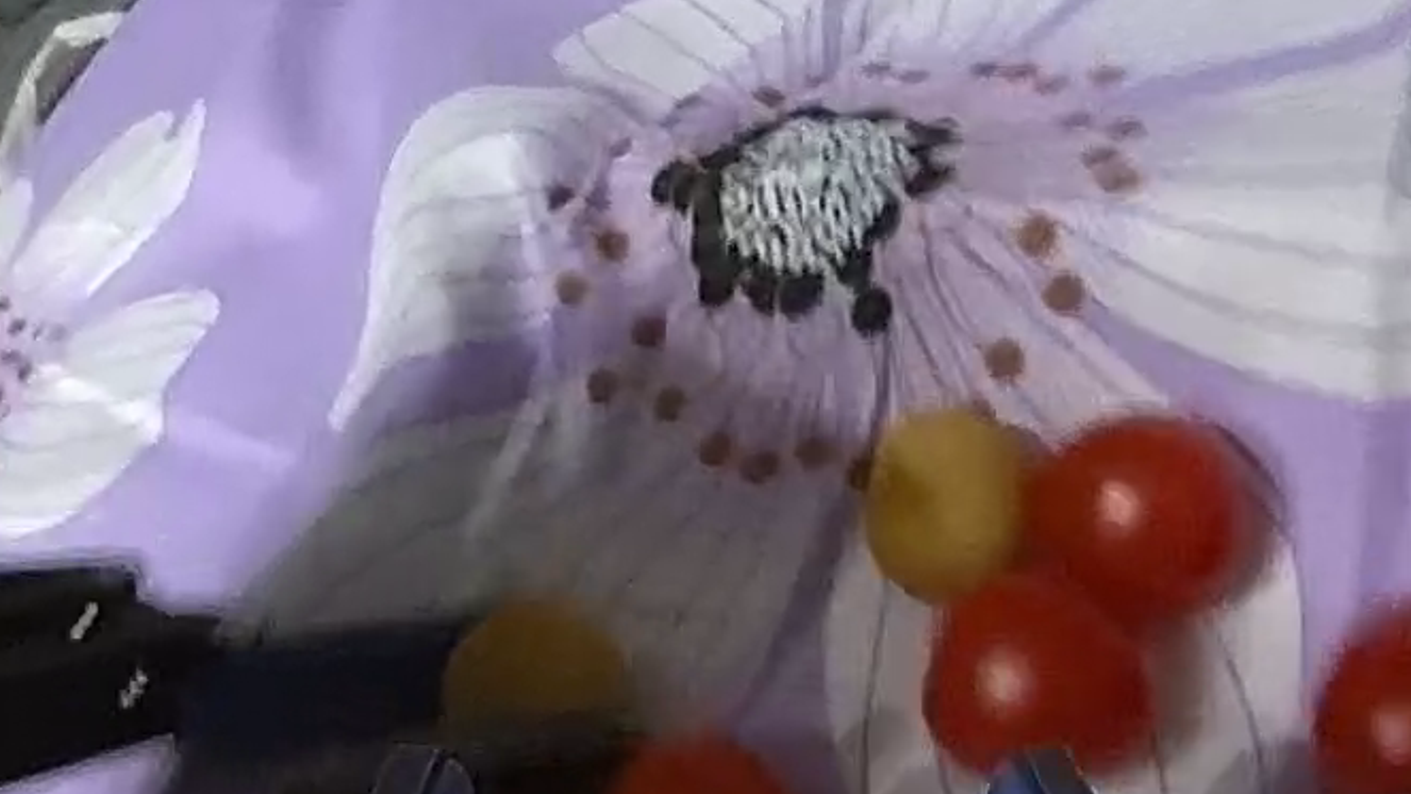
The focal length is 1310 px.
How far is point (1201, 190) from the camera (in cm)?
17.0
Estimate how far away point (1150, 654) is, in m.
0.168
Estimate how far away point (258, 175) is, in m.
0.339
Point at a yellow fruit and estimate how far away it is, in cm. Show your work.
Position in the image: (941, 490)
Endpoints: (930, 600), (956, 406)
Apparent size = √((956 − 930)² + (600 − 406)²) = 196 px
True size ≈ 2.7 cm
Distance = focal length × true size / apparent size = 1310 × 2.7 / 196 = 18.0 cm
